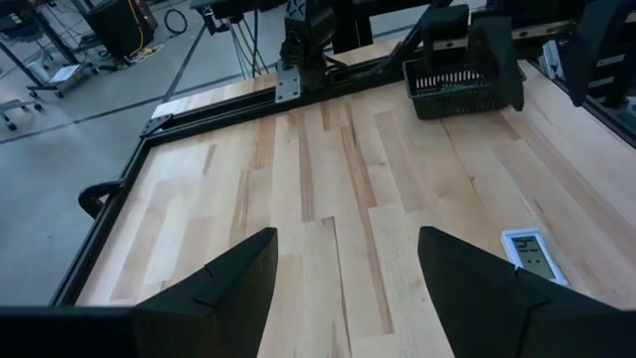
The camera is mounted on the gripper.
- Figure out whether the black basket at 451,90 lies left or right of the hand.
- My answer: right.
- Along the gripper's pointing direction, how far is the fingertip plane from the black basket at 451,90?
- The black basket at 451,90 is 37.1 centimeters ahead.
